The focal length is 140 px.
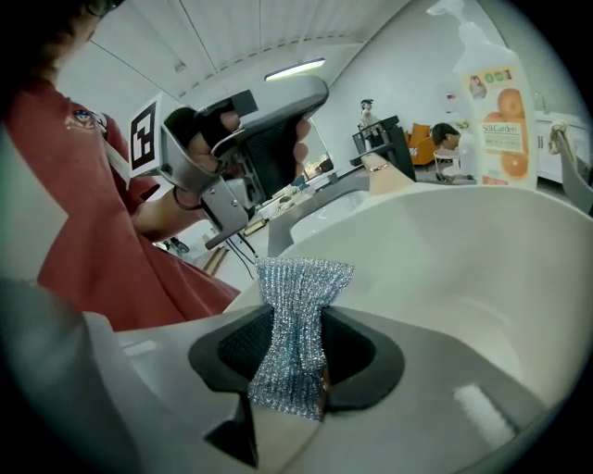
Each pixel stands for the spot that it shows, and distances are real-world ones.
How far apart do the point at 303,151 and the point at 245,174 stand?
6.8cm

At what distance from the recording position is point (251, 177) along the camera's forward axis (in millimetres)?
141

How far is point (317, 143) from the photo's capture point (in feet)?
11.459

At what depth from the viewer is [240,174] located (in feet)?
0.459

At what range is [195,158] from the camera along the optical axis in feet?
0.366

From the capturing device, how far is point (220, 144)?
9.7 centimetres

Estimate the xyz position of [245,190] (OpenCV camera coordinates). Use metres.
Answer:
(-0.056, -0.051, 0.143)

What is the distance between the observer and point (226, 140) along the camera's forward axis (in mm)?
96

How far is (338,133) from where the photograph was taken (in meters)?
3.291

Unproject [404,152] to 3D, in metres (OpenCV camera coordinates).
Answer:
(0.256, -0.202, 0.253)

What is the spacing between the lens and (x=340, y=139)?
3.353m

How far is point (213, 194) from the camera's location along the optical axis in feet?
0.443

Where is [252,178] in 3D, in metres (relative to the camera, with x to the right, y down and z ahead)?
(-0.048, -0.064, 0.142)
